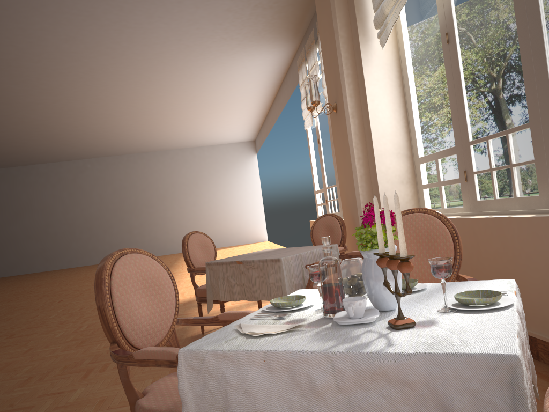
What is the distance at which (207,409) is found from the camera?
3.83 feet

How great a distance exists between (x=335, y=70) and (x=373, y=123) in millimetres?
720

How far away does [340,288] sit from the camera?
132 cm

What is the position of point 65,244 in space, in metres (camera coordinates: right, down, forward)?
(-7.84, 1.24, 17.81)

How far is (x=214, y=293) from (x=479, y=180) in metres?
2.14

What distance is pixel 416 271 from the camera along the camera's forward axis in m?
2.16

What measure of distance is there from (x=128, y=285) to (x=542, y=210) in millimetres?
2243

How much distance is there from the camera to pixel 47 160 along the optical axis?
56.6 ft

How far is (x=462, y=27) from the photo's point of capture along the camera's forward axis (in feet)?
10.6

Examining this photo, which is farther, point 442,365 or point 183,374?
point 183,374

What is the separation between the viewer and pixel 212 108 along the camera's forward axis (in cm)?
1258

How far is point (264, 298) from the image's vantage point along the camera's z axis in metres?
3.46

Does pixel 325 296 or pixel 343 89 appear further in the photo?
pixel 343 89

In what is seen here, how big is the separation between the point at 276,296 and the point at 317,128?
15.8ft

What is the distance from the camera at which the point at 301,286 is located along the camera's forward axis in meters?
3.47

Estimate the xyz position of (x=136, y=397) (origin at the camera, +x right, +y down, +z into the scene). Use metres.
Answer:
(-0.47, 0.63, 1.62)

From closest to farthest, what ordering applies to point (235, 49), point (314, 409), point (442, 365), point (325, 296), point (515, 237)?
point (442, 365) → point (314, 409) → point (325, 296) → point (515, 237) → point (235, 49)

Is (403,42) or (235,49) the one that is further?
(235,49)

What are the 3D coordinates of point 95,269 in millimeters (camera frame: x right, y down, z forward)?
(-5678, 1834, 15098)

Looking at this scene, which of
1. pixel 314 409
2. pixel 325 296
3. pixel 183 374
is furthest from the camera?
pixel 325 296

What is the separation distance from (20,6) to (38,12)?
26 cm

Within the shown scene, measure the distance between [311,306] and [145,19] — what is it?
6.40 meters

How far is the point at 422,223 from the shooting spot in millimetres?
2167
